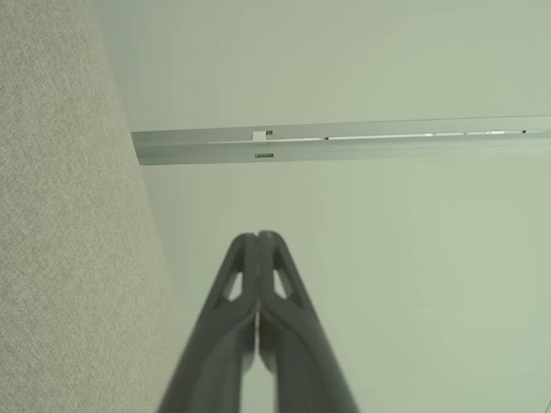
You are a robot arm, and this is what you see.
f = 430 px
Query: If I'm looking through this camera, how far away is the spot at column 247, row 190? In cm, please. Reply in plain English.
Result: In this image, the depth of the spot at column 247, row 190 is roughly 78.4 cm.
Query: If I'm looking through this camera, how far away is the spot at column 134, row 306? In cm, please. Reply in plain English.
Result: In this image, the depth of the spot at column 134, row 306 is roughly 38.2 cm.
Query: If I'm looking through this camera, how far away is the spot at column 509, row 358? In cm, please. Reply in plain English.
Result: In this image, the depth of the spot at column 509, row 358 is roughly 99.5 cm.
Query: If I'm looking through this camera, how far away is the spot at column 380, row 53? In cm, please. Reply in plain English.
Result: In this image, the depth of the spot at column 380, row 53 is roughly 66.4 cm.
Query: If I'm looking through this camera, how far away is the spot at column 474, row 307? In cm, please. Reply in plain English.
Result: In this image, the depth of the spot at column 474, row 307 is roughly 91.5 cm.
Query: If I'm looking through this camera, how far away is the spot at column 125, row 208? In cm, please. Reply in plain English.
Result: In this image, the depth of the spot at column 125, row 208 is roughly 37.3 cm.
